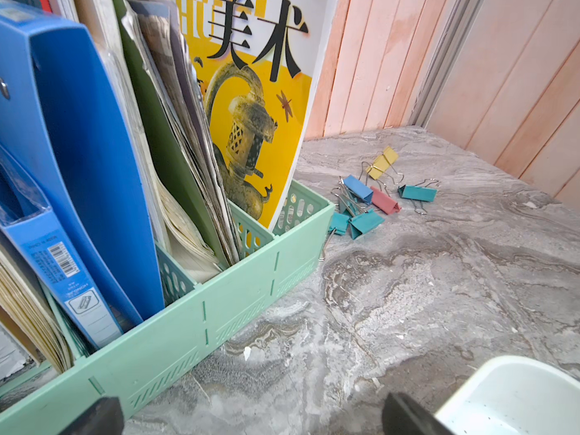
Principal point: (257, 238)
Prompt: What move, in inches along the camera axes (x forward, y right, z down), would bring the gripper's fingertips exactly to the blue folder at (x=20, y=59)?
Response: (-0.2, -3.0, -4.2)

Prompt: Assuming camera axes x forward, y right, z down, what's the position vector of the pink clip with respect to the gripper fingertips, in inches?
Response: (12.7, 7.9, -4.4)

